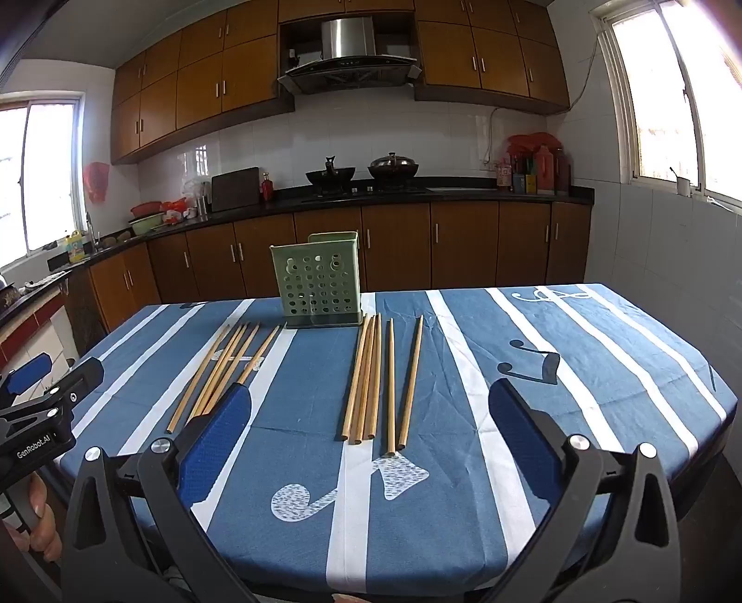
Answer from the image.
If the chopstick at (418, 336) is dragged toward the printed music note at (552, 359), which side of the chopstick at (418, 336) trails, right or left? left
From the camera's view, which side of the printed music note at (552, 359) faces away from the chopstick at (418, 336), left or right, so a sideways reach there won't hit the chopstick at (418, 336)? right
